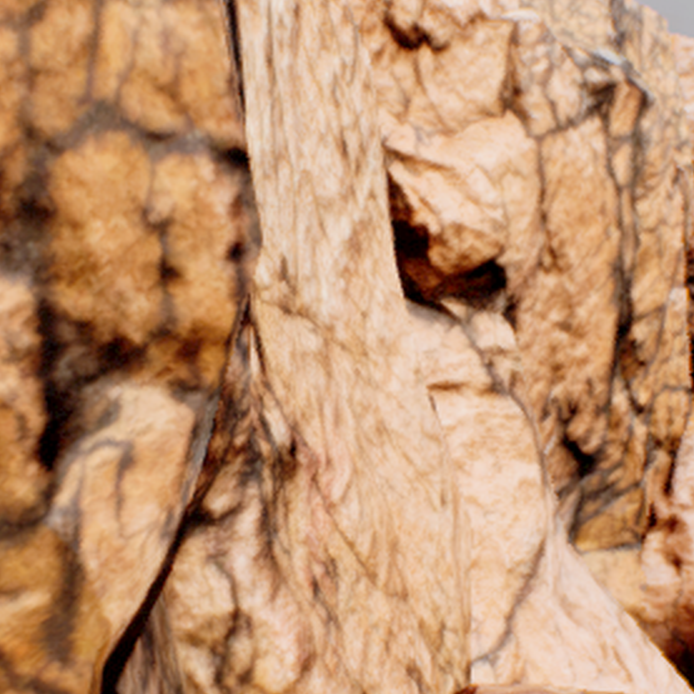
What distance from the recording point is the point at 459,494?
1922 cm

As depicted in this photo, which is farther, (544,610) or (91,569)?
(544,610)

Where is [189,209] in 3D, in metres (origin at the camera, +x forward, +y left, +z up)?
(7.28, 1.40, 1.20)

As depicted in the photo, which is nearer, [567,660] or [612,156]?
[567,660]

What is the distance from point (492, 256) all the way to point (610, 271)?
6.53m

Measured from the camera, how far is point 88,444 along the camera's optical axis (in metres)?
6.86

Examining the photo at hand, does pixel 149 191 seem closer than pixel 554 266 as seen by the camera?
Yes

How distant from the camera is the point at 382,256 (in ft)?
61.3

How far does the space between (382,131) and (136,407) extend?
15.7 meters

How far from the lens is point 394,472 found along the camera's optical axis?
54.3 ft

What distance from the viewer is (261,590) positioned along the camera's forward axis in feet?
37.5

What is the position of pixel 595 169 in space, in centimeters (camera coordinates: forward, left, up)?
(2542, -777, 548)

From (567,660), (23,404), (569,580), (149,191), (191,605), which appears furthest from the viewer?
(569,580)

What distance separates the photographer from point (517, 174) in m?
22.9

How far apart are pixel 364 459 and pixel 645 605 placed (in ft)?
65.1

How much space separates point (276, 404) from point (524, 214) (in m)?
13.4

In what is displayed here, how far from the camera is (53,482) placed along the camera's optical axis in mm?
6637

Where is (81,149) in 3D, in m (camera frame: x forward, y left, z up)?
(6.32, 2.03, 1.50)

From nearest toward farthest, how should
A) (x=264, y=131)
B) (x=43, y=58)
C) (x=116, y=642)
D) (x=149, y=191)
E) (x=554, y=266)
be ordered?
1. (x=43, y=58)
2. (x=149, y=191)
3. (x=116, y=642)
4. (x=264, y=131)
5. (x=554, y=266)

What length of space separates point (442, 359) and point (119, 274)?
614 inches

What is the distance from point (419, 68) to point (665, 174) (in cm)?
1076

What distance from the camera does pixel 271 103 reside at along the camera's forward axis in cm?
1379

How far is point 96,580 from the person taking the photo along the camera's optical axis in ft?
23.3
